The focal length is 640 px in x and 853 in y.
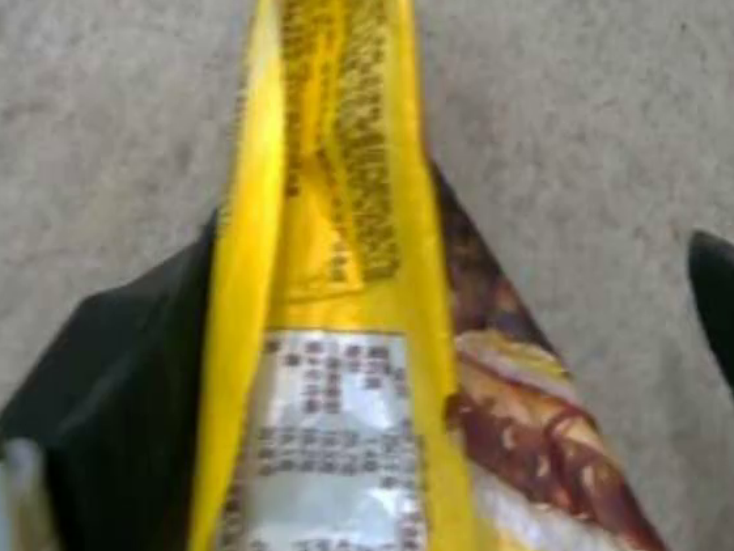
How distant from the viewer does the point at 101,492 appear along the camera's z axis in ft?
0.281

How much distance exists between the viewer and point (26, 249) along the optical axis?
13.2cm

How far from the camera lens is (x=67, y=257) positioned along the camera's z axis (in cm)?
13.3

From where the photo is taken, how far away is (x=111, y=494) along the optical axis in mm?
88

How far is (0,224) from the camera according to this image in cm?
13.3

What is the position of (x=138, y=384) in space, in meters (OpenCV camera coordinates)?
(-0.032, 0.012, 0.093)

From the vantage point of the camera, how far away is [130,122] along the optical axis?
0.145 meters

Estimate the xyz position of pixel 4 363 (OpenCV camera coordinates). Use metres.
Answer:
(-0.067, 0.012, 0.124)

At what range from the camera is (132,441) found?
0.092 meters

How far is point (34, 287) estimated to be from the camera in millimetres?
130

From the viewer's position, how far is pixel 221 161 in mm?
144
